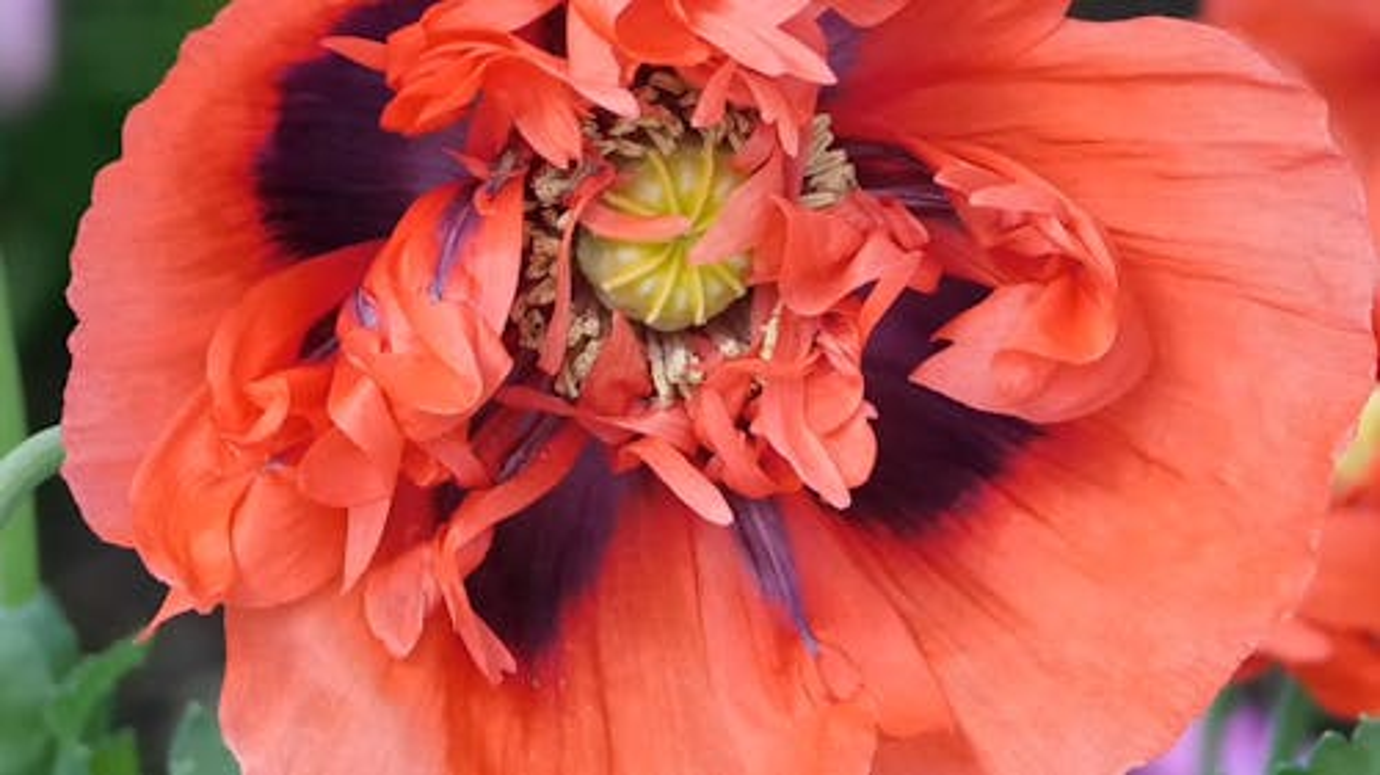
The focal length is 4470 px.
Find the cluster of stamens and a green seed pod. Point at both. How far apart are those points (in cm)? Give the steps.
Cluster of stamens: pixel (655, 263), depth: about 48.7 cm
Green seed pod: pixel (669, 260), depth: about 48.8 cm
Offset across the image: about 0.2 cm
Depth offset = 48.8 - 48.7 = 0.1 cm
Total distance = sqrt(offset across the image^2 + depth offset^2) = sqrt(0.2^2 + 0.1^2) = 0.2 cm
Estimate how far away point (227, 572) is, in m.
0.462
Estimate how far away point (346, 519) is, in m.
0.472
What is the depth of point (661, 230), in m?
0.480
